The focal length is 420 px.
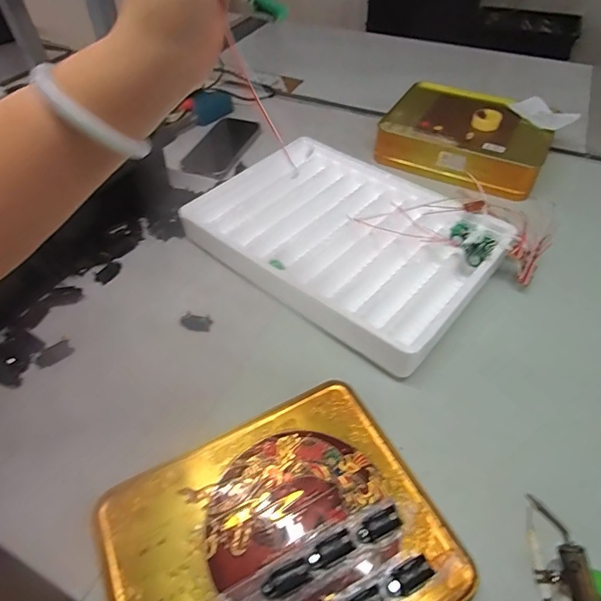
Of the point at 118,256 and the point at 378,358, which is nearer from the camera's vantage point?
the point at 378,358

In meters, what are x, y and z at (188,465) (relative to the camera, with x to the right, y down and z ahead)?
(-0.095, 0.139, 0.351)

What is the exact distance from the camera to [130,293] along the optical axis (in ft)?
1.631

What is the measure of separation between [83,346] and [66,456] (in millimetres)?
125

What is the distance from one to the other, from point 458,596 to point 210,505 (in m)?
0.190

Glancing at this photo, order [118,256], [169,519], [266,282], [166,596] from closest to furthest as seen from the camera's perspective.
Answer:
[166,596], [169,519], [266,282], [118,256]

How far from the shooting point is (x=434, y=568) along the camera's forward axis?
29.6cm

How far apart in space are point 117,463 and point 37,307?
0.753 ft

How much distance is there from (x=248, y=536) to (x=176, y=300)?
0.269 metres

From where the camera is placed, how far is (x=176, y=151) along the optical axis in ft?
2.229

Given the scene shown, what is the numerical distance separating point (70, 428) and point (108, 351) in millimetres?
88

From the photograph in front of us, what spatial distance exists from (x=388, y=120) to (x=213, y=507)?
0.582 m

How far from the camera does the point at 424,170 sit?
63.0cm

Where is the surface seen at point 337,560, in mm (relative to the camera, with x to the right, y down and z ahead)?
(27, 190, 304)

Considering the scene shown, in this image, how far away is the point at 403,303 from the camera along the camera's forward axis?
0.441 metres

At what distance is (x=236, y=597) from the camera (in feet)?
0.950

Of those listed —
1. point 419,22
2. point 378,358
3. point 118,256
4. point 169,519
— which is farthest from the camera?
point 419,22

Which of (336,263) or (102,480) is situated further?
(336,263)

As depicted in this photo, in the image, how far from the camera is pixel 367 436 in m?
0.365

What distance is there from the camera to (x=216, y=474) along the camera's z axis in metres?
0.344

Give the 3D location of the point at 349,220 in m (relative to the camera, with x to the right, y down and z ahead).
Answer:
(0.062, -0.102, 0.529)

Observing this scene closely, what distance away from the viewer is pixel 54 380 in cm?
42.3

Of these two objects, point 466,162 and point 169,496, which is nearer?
point 169,496
